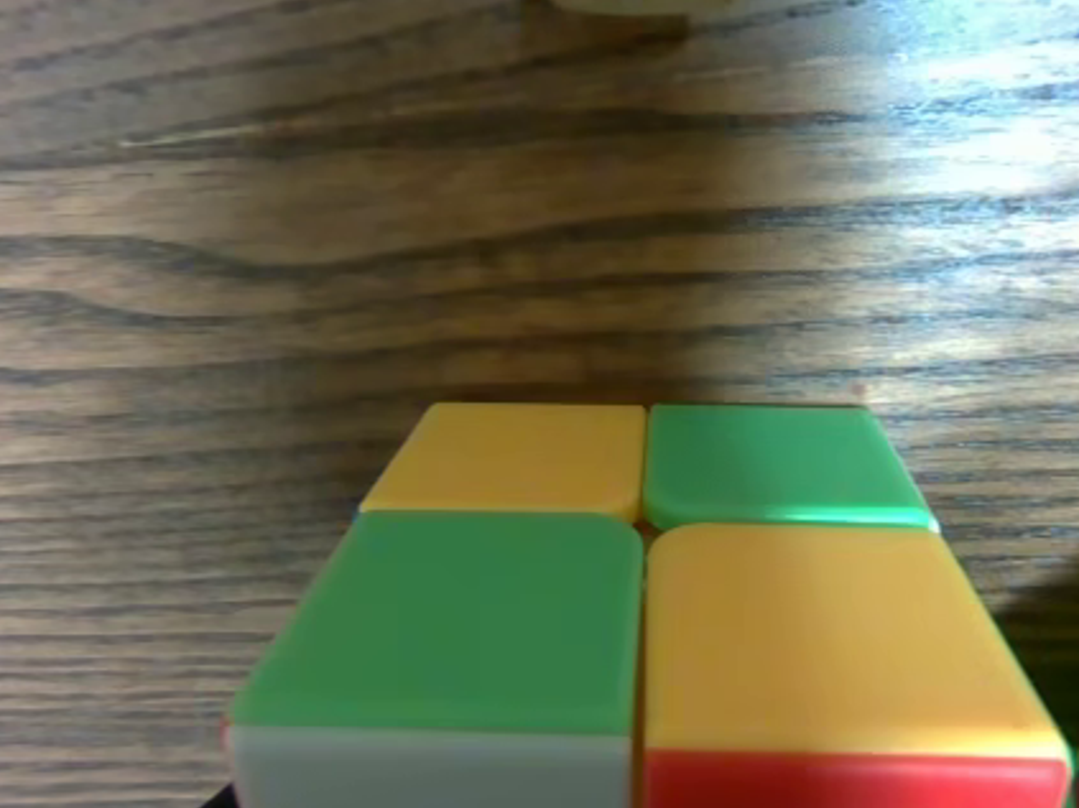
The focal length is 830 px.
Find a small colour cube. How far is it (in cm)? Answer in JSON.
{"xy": [855, 750], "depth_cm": 4.8}
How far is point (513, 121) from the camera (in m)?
0.082
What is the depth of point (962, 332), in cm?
8.7
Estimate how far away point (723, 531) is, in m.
0.067
